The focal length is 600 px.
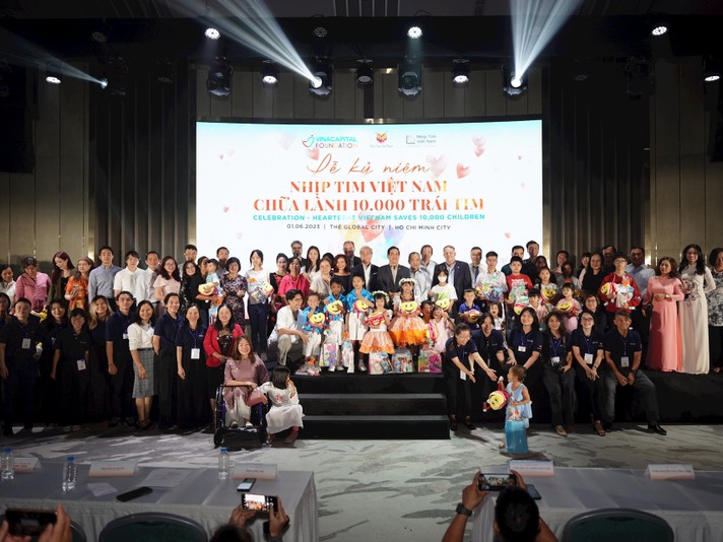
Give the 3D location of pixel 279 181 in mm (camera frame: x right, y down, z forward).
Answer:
(-1199, -1318, 8776)

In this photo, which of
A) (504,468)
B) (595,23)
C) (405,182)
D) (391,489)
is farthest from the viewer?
(405,182)

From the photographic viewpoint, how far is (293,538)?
2.32 metres

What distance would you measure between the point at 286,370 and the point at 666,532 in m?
3.96

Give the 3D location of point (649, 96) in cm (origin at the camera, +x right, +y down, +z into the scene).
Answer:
(430, -260, 889)

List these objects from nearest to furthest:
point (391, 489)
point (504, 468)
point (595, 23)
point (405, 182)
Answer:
1. point (504, 468)
2. point (391, 489)
3. point (595, 23)
4. point (405, 182)

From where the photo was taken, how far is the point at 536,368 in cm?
620

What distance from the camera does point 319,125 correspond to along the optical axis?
8951mm

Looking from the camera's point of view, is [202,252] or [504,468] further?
[202,252]

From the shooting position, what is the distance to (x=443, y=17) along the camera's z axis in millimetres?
6711

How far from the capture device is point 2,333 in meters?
6.01

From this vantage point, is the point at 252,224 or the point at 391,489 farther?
the point at 252,224

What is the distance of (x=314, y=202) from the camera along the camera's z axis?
8748 millimetres

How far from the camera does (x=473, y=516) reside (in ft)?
8.41

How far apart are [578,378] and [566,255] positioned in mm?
2050

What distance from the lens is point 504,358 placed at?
20.3ft

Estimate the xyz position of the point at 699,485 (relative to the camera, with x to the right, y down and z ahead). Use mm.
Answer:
(1453, 925, 2560)

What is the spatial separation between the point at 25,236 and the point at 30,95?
2.15 m

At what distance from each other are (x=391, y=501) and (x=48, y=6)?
319 inches

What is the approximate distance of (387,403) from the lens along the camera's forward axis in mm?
6014

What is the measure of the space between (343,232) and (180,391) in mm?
3589

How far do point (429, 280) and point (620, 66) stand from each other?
433cm

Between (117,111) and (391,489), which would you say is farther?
(117,111)
